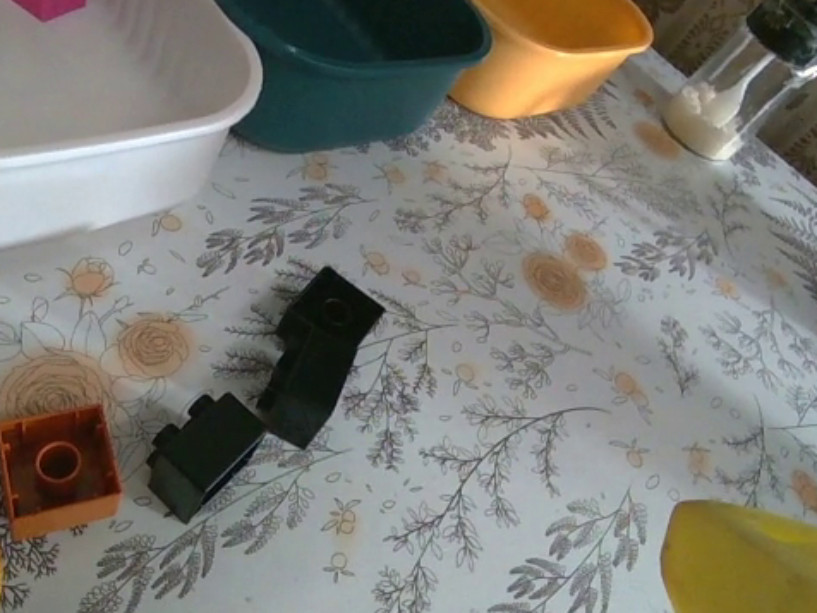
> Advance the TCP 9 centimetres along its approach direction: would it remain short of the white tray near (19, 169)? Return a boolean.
True
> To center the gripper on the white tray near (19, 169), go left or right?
Left.
